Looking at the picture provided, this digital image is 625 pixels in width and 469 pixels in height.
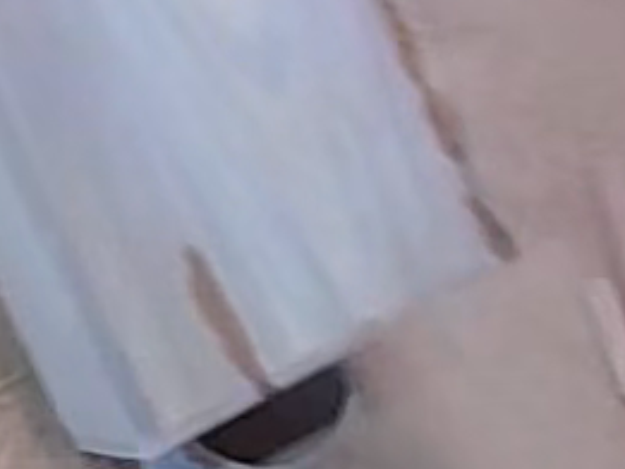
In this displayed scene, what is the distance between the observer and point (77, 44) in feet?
3.061

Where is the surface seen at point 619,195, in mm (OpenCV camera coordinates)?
(316, -41, 1516)

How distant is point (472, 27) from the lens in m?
1.592

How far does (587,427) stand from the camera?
1.376 meters

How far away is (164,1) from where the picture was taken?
3.114 ft

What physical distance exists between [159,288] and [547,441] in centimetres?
57.4

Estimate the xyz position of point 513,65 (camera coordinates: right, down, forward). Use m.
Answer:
(0.214, -0.179, 1.576)

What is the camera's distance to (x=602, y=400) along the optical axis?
1392mm

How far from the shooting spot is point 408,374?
1406 millimetres

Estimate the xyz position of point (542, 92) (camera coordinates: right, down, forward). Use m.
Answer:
(0.244, -0.151, 1.568)

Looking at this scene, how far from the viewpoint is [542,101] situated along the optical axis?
1.564 m

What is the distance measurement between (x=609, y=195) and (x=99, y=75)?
73.5 centimetres

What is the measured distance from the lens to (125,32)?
0.941 metres

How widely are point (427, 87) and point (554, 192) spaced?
523 millimetres

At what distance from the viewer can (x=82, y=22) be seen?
36.89 inches

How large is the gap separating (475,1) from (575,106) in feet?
0.530

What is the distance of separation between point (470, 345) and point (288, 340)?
1.706 feet

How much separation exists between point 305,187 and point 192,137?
7.8 cm
